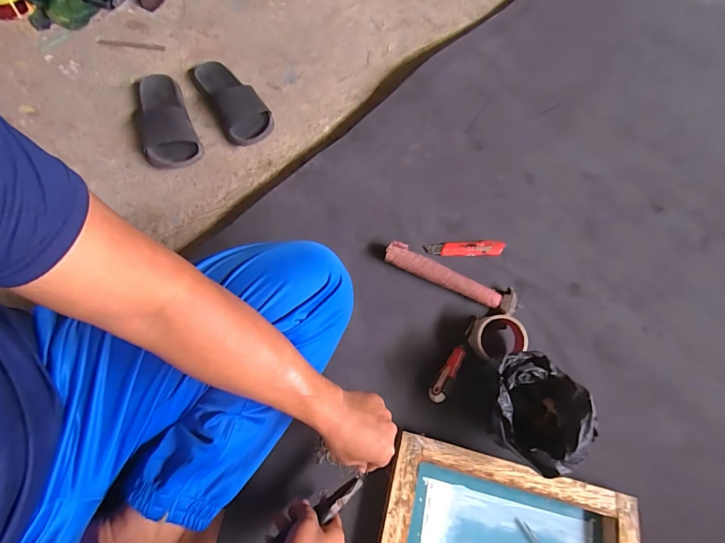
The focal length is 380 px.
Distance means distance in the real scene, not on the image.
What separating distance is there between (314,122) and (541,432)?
791 mm

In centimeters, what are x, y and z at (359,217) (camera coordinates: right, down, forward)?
(-0.6, -11.1, 77.9)

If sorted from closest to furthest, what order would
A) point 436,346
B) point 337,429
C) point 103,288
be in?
point 103,288 → point 337,429 → point 436,346

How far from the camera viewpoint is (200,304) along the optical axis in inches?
14.24

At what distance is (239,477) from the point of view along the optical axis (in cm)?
48.7

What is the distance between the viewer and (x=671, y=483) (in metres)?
0.626

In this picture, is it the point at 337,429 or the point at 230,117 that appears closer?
the point at 337,429

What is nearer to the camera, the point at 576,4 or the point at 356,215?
the point at 356,215

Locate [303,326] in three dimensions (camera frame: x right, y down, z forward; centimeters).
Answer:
(-7.3, 6.8, 47.5)

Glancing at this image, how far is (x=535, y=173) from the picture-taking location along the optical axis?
2.790 feet

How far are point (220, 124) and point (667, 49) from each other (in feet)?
3.602

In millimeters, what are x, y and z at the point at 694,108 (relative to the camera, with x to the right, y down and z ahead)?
(801, -393, 924)

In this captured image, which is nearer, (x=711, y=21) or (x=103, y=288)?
(x=103, y=288)

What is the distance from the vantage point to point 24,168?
0.825 feet

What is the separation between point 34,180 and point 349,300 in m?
0.346

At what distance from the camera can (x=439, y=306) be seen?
28.35 inches

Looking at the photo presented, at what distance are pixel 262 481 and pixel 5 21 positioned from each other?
1143mm

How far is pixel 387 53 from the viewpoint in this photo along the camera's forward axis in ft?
3.357

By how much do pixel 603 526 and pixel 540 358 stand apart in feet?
0.870

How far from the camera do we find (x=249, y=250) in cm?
49.7

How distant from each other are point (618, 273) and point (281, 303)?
68.6 cm

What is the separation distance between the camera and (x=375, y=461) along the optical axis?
0.480m

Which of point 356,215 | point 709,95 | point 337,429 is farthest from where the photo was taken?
point 709,95
